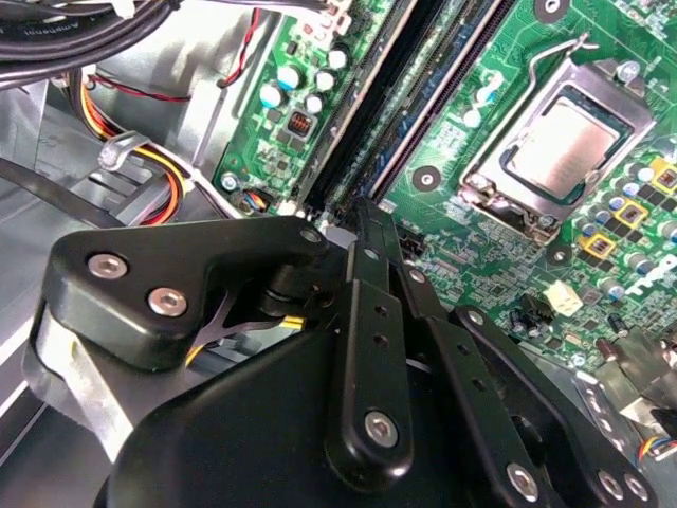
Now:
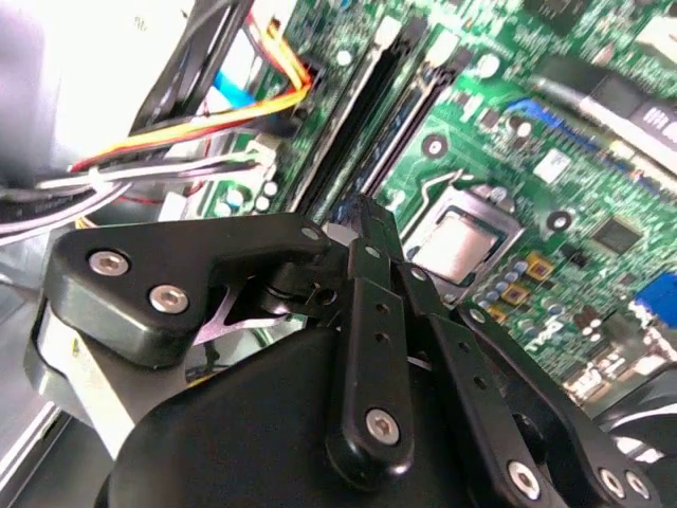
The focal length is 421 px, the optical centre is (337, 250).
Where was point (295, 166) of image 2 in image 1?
[366, 36]
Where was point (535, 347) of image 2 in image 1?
[641, 290]
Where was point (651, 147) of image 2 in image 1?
out of view
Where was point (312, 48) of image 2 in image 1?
out of view
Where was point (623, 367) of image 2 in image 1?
out of view
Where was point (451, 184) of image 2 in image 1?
[568, 56]
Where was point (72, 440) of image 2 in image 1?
hidden
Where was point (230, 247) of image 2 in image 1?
on the gripper
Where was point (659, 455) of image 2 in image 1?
out of view
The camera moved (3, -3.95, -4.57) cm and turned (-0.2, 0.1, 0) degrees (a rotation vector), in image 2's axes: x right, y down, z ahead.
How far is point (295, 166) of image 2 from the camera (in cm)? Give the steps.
Same point in image 1: (366, 36)
Lens distortion: small
Without the rotation = (366, 36) rotated by (0.2, -0.1, 0) degrees = (365, 34)
Disparity in y = 34 - 166 = -132 px
Pixels from centre = 34 - 250 = -216 px
Depth = (focal length * move down - pixels from centre * move ahead) / disparity = (421 * (-3.95) - (-216) * (-4.57)) / (-132) = (-1662.95 - 987.12) / (-132) = -2650.07 / (-132) = 20.1 cm
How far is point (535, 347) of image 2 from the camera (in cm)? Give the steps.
Same point in image 1: (641, 290)
Lens distortion: small
Without the rotation = (641, 290) rotated by (0.2, -0.1, 0) degrees = (640, 288)
Disparity in x = 640 - 535 = 105 px
Pixels from centre = 640 - 337 = 303 px
Depth = (focal length * move right - pixels from centre * move ahead) / disparity = (421 * 3 - 303 * (-4.57)) / 105 = (1263 - (-1384.71)) / 105 = 2647.71 / 105 = 25.2 cm
